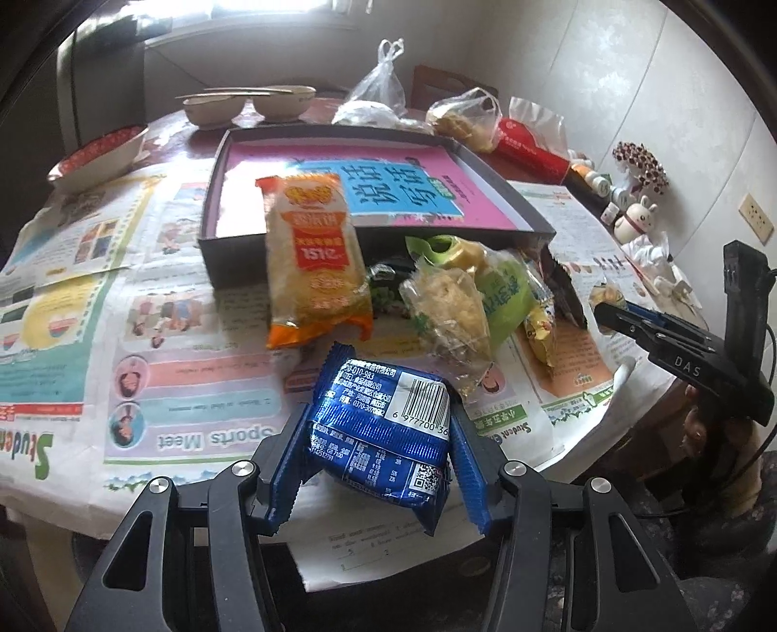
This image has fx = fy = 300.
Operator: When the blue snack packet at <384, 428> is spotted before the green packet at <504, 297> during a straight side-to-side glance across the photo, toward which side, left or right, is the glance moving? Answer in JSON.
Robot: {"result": "right"}
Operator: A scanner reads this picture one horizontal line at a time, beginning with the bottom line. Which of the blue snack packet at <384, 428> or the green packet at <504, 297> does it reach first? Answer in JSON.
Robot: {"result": "the blue snack packet"}
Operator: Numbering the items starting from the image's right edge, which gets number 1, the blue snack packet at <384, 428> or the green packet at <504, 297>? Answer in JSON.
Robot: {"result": "the green packet"}
